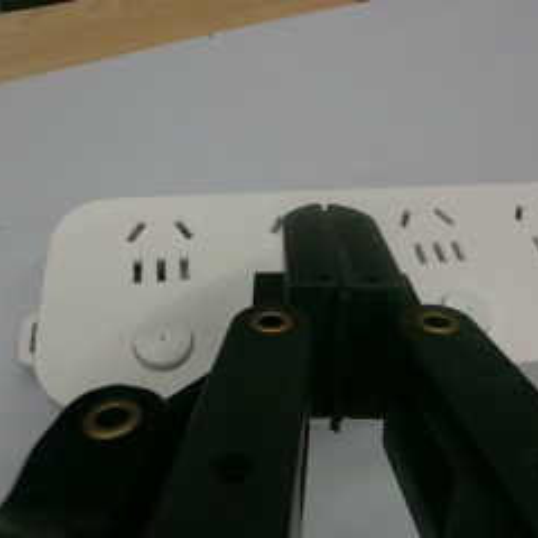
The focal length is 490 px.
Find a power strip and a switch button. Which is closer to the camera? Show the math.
Power strip: pixel (440, 279), depth ≈ 14.8 cm
Switch button: pixel (162, 341), depth ≈ 12.3 cm
Comparison: 12.3 < 14.8
Answer: switch button
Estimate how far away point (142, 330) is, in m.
0.125
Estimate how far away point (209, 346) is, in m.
0.126
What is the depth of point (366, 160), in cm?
22.4
